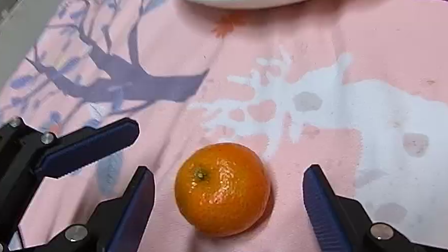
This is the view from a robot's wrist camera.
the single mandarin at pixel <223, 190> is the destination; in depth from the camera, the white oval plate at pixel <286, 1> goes closer
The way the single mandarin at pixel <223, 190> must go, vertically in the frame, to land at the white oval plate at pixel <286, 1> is up.
